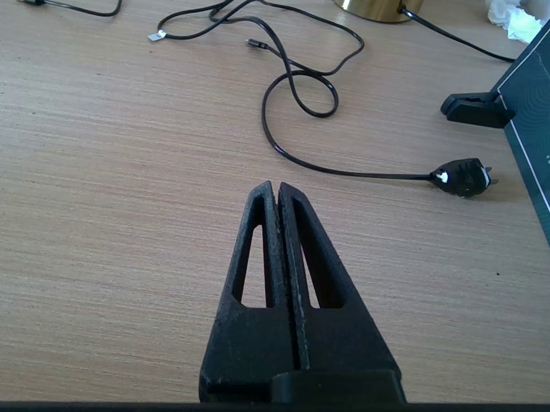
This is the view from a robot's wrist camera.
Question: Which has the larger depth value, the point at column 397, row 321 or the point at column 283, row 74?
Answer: point at column 283, row 74

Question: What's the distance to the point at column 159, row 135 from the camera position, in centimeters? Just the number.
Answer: 30.5

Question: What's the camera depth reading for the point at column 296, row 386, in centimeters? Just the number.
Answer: 6.1

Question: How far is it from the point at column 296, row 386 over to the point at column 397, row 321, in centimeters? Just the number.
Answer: 21.5

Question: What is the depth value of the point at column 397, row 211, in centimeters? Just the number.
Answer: 30.9

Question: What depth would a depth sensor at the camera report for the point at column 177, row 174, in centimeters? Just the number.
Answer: 28.7

